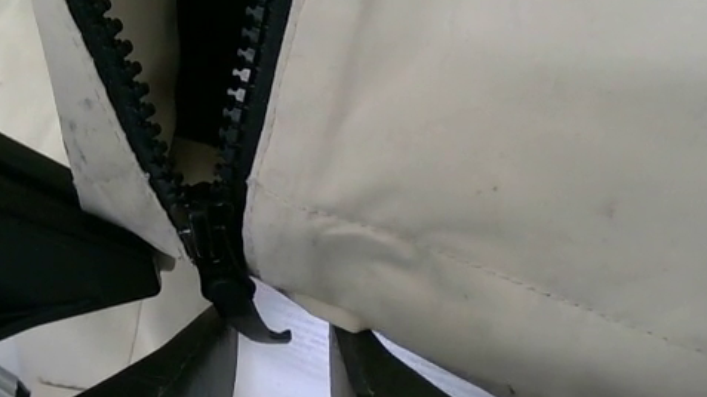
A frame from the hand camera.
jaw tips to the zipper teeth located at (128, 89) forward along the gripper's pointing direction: 16 millimetres
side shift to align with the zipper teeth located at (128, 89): left by 29 millimetres
